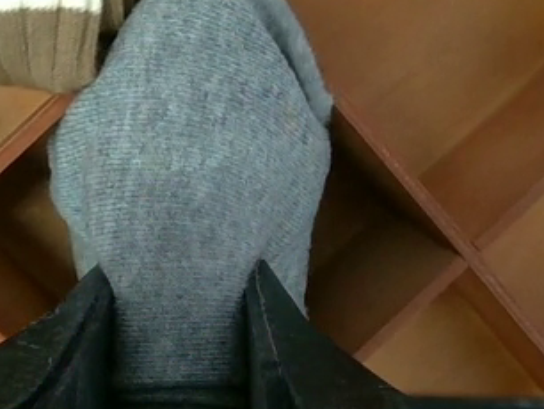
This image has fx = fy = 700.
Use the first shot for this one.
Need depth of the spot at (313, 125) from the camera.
About 13.9 cm.
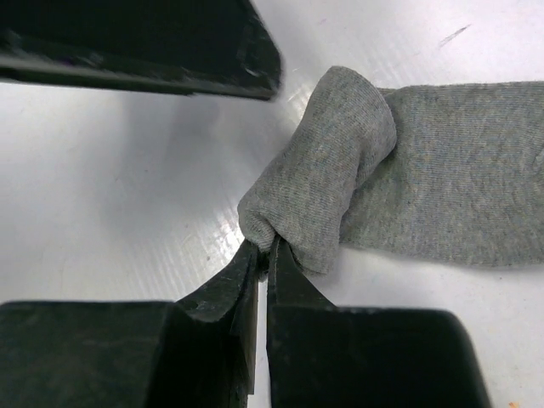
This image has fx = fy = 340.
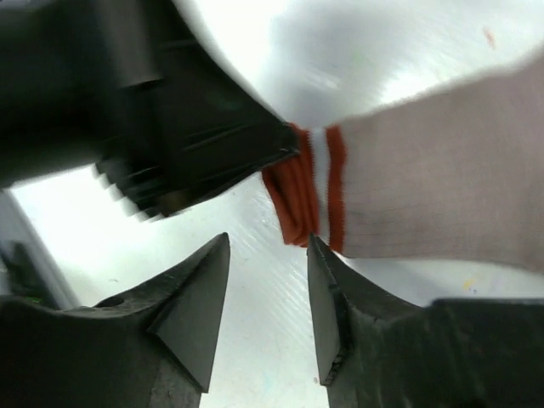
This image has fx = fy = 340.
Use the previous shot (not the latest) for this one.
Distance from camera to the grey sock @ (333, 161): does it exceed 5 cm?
Yes.
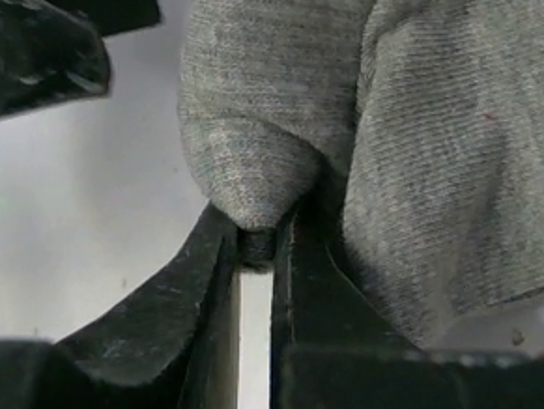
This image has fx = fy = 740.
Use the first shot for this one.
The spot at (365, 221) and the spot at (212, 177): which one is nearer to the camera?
The spot at (212, 177).
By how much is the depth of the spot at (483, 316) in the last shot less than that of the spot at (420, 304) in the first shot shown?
2.7 cm.
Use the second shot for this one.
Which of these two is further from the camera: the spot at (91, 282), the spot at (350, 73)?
The spot at (91, 282).
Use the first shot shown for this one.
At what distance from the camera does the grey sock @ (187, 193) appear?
About 11.9 cm.
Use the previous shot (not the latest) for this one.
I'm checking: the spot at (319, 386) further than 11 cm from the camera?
Yes.
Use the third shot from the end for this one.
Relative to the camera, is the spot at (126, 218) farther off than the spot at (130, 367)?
Yes.
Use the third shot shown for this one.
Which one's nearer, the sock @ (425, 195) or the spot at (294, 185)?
The sock @ (425, 195).
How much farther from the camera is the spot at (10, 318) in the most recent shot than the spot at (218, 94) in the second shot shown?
23.2 cm.
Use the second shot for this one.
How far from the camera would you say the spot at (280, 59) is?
About 10.0 cm.
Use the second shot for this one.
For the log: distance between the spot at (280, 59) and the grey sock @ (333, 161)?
About 4.6 cm.
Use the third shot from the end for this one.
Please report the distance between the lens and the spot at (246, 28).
About 9.0 cm.
